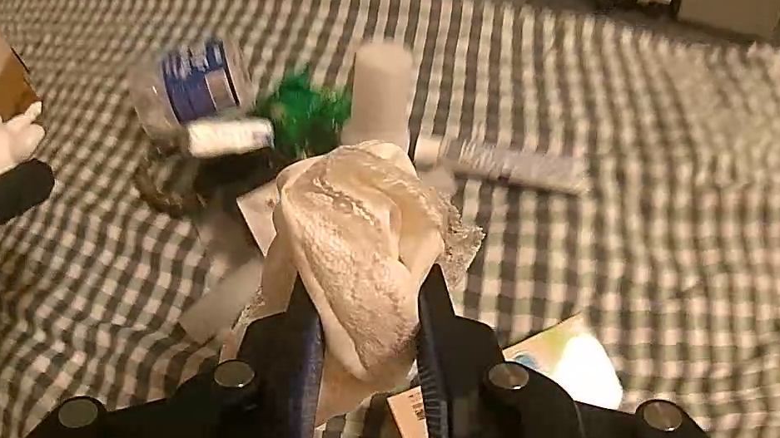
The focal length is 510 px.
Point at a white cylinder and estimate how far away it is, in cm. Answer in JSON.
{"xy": [383, 91], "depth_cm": 28.1}
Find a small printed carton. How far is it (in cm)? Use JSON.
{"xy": [581, 366], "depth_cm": 20.7}
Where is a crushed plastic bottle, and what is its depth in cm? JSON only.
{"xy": [191, 86], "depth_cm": 35.6}
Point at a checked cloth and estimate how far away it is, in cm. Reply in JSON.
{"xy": [662, 236], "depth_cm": 28.5}
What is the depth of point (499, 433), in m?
0.07
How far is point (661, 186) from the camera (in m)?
0.30
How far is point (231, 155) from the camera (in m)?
0.31
